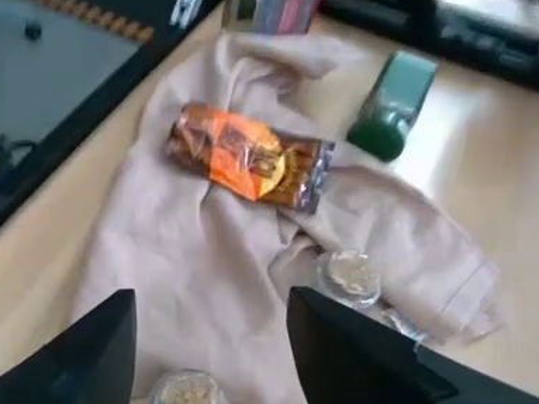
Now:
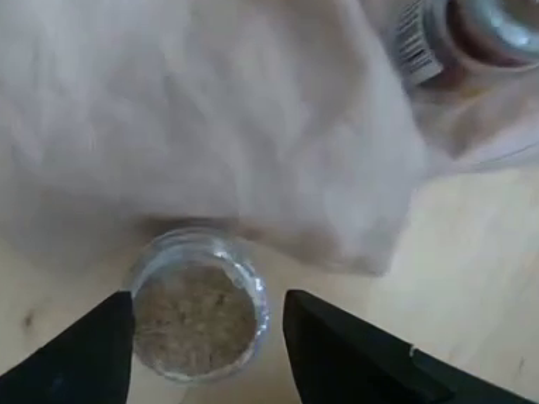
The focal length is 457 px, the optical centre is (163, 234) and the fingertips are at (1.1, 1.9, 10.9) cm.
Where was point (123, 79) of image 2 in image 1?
[154, 299]
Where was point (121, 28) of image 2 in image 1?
[155, 277]
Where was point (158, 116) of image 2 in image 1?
[171, 318]
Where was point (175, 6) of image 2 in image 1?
[181, 272]
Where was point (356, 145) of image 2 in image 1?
[271, 344]
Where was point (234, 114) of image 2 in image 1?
[210, 320]
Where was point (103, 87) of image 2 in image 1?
[145, 301]
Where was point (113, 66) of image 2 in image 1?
[150, 293]
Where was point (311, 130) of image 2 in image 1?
[248, 332]
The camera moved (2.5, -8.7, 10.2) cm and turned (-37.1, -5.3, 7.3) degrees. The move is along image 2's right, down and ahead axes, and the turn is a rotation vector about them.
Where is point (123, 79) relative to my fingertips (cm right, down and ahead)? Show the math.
In image 1: (154, 299)
Lens distortion: small
With the camera's turn undone = (154, 299) rotated by (37.1, 5.3, -7.3) degrees = (188, -21)
Disparity in y = -21 - 79 = -100 px
Pixels from centre = -21 - 234 = -255 px
Depth = (focal length * move down - pixels from centre * move ahead) / disparity = (457 * (-8.7) - (-255) * 10.2) / (-100) = (-3975.9 - (-2601)) / (-100) = -1374.9 / (-100) = 13.7 cm
Right of the camera = (x - centre x) * depth / focal length = (123 - 163) * 13.7 / 457 = -1.2 cm
Down from the camera = (y - centre y) * depth / focal length = (79 - 234) * 13.7 / 457 = -4.6 cm
Offset = (right, down, depth) - fingertips = (-1.2, -4.6, 13.7) - (1.1, 1.9, 10.9) = (-2.3, -6.5, 2.8) cm
Would closing now pinch that exact spot? no
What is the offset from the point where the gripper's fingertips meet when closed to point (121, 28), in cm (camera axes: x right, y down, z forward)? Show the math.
In image 1: (155, 277)
Lens distortion: small
With the camera's turn undone = (155, 277) rotated by (37.1, 5.3, -7.3) degrees = (186, -50)
Disparity in y = -50 - 28 = -78 px
Pixels from centre = -50 - 234 = -284 px
Depth = (focal length * move down - pixels from centre * move ahead) / disparity = (457 * (-8.7) - (-284) * 10.2) / (-78) = (-3975.9 - (-2896.8)) / (-78) = -1079.1 / (-78) = 13.8 cm
Right of the camera = (x - centre x) * depth / focal length = (121 - 163) * 13.8 / 457 = -1.3 cm
Down from the camera = (y - centre y) * depth / focal length = (28 - 234) * 13.8 / 457 = -6.2 cm
Offset = (right, down, depth) - fingertips = (-1.3, -6.2, 13.8) - (1.1, 1.9, 10.9) = (-2.4, -8.1, 2.9) cm
Would closing now pinch that exact spot? no
